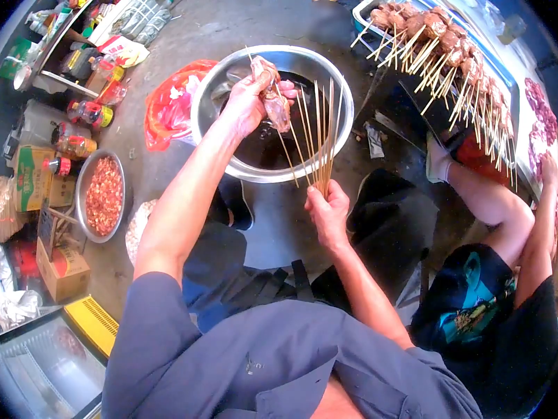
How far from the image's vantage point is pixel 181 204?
0.899 ft

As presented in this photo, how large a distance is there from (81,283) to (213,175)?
126.9 centimetres

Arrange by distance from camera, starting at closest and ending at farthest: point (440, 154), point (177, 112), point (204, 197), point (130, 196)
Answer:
1. point (204, 197)
2. point (440, 154)
3. point (177, 112)
4. point (130, 196)

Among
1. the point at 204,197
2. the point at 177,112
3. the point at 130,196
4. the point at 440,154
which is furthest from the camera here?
the point at 130,196

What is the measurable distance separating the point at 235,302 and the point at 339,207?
0.254m

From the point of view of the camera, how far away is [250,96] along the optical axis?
30.4cm

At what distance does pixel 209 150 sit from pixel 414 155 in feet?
2.644

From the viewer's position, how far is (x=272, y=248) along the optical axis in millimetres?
792

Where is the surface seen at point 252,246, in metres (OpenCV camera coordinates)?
(-0.100, 0.143, 0.806)

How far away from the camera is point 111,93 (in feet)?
2.377

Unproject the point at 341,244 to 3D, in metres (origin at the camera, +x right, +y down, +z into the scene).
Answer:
(0.106, 0.059, 0.348)

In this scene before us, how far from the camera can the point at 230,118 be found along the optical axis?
300 mm

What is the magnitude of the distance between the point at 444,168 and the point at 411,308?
2.036 feet

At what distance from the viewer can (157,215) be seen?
0.843ft

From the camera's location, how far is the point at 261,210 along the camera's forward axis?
808 millimetres

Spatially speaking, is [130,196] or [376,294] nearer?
[376,294]

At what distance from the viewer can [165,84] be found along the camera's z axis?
57.2 cm

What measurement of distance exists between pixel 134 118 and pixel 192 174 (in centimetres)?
95.3

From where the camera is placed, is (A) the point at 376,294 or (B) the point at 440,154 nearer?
(A) the point at 376,294

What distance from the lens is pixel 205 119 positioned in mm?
462

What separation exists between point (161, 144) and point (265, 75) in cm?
44.1

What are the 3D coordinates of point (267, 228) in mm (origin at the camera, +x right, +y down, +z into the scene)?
(-44, 71, 800)

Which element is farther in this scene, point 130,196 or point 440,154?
point 130,196
